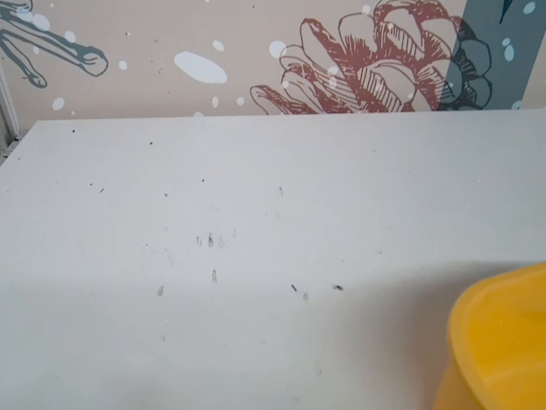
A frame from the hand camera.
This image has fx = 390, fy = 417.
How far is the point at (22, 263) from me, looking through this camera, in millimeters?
268 millimeters
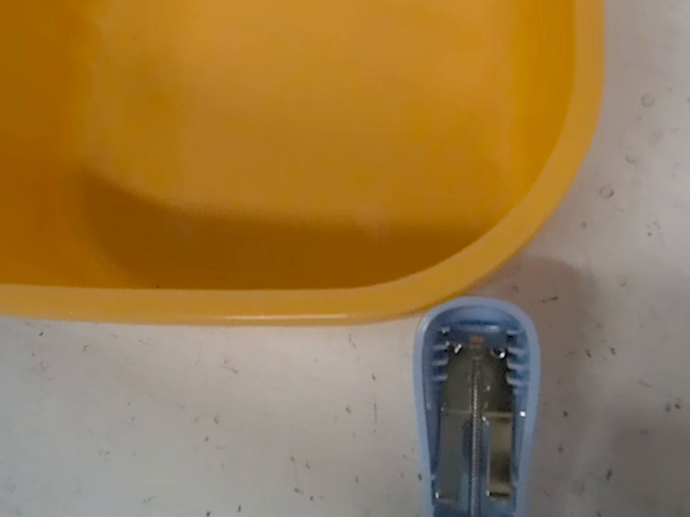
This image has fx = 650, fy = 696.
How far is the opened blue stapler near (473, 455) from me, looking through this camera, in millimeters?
147 millimeters
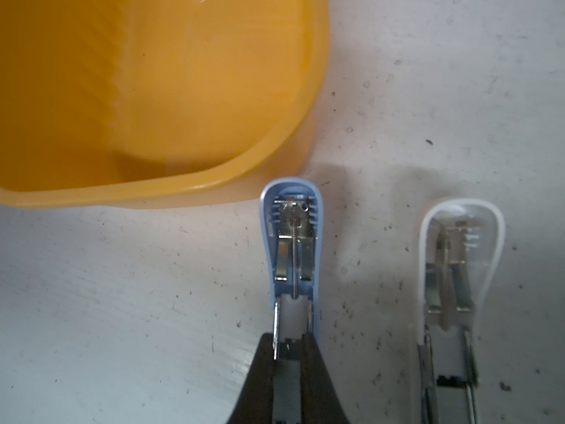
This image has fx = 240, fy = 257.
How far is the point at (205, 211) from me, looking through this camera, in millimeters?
148 millimeters
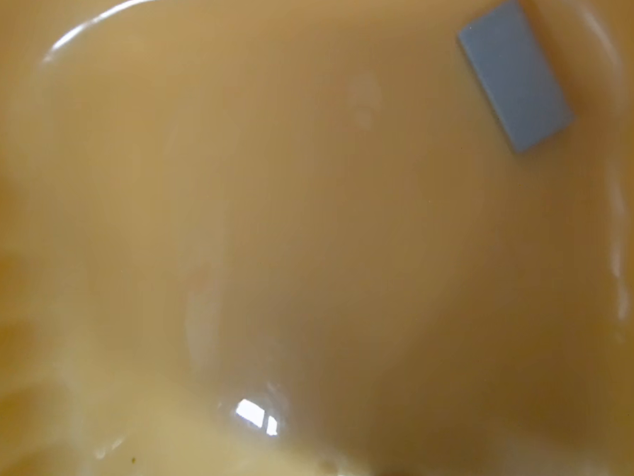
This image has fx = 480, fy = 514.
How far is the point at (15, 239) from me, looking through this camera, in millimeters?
123 millimeters
